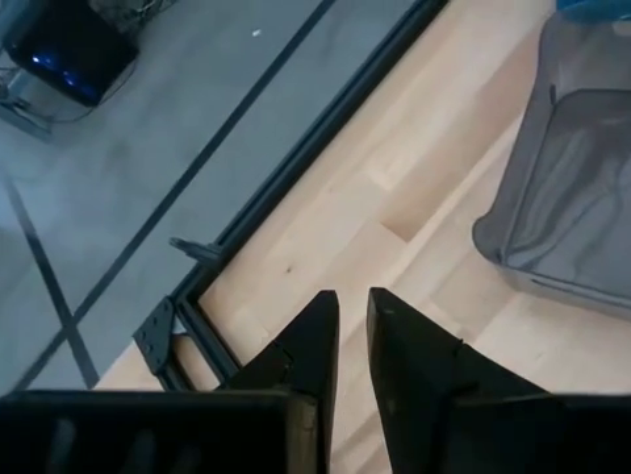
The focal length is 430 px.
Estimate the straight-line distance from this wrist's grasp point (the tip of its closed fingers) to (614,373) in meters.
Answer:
0.264

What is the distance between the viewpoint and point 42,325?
6.946 ft

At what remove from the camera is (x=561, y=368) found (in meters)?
0.295

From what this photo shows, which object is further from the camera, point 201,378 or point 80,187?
point 80,187

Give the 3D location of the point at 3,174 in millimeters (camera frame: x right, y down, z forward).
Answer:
(-2206, -441, 2939)

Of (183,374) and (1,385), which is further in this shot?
(1,385)

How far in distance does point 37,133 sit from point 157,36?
1.031 metres

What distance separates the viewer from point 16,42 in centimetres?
225.6

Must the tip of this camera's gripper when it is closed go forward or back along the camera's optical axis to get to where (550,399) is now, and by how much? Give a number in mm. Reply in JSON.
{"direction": "back", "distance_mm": 70}

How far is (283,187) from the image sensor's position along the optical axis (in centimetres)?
46.8

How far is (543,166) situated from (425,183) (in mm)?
97

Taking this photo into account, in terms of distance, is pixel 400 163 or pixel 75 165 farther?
pixel 75 165

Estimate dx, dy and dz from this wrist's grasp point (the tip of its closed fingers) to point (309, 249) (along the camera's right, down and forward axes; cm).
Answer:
(-1.4, -0.7, 31.9)

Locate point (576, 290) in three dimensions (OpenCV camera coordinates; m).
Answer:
(0.153, 0.031, 0.251)

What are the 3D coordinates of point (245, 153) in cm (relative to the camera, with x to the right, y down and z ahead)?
(-30.6, -36.2, 184.7)

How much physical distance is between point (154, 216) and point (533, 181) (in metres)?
1.893

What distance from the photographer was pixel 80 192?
2385 mm

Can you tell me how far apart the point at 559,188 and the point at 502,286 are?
0.090 m

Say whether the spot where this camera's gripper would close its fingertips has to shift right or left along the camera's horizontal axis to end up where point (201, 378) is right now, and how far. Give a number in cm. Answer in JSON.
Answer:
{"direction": "left", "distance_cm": 12.2}

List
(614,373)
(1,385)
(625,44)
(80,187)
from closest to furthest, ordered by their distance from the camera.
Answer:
(614,373), (625,44), (1,385), (80,187)

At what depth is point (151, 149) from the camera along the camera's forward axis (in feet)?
7.215

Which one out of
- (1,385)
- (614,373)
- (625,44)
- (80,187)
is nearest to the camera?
(614,373)

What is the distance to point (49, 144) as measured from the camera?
2773 mm

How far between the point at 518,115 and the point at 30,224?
2.871 metres

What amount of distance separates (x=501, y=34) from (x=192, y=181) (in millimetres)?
1713

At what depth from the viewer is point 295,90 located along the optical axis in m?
1.840

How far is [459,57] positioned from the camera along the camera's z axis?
426mm
